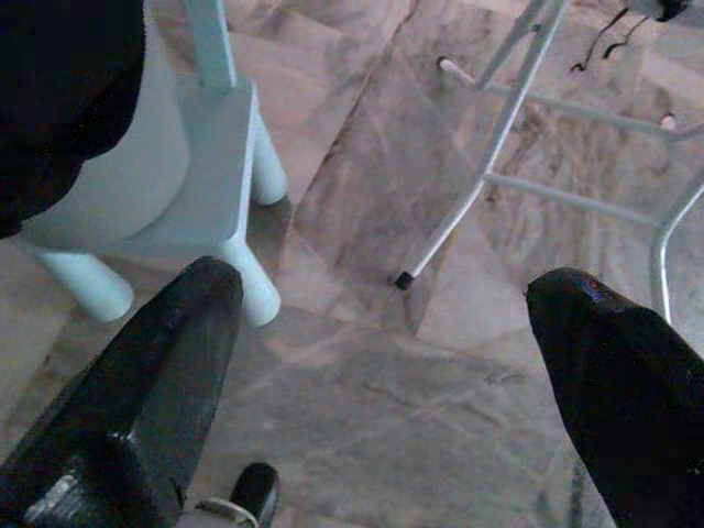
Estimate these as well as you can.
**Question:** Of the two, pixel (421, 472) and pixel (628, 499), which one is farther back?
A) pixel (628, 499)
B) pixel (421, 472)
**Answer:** B

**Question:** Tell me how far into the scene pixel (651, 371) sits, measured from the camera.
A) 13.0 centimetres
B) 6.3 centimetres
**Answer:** B

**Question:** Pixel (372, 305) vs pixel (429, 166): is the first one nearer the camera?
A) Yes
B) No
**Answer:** A

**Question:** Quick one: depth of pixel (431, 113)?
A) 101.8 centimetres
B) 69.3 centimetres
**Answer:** A

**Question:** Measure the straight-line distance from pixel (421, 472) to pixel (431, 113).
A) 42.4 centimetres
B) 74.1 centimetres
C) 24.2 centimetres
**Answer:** B

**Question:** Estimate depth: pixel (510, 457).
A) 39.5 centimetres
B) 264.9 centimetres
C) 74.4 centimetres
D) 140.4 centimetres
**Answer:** C

